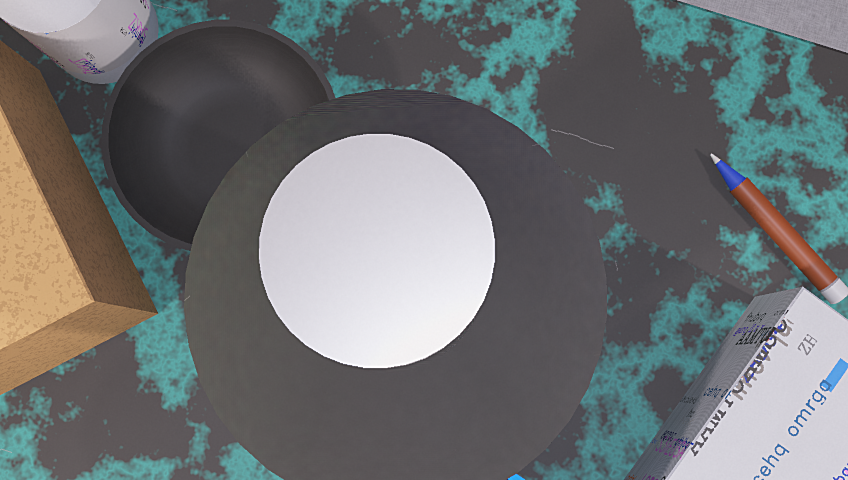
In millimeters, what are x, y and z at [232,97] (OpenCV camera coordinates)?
(-88, -65, 441)

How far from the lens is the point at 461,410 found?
0.16m

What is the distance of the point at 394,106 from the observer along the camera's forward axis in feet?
0.62

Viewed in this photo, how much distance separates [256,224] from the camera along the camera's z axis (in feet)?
0.54

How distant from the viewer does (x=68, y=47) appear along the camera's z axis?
39.6cm

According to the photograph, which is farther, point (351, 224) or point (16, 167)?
point (16, 167)

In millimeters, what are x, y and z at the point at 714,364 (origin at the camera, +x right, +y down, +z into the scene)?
(125, 54, 416)

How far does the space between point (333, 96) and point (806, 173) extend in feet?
0.71

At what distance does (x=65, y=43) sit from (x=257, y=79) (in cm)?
8.5

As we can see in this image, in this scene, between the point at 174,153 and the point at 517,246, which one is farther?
the point at 174,153

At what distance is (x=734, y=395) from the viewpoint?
1.218ft

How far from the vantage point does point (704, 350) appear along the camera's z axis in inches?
16.92

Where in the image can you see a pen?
(783, 234)

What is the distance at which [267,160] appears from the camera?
0.19m

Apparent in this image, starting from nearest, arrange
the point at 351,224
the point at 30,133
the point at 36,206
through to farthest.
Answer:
the point at 351,224 < the point at 36,206 < the point at 30,133

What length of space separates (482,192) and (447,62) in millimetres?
298

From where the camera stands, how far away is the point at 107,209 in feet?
1.43
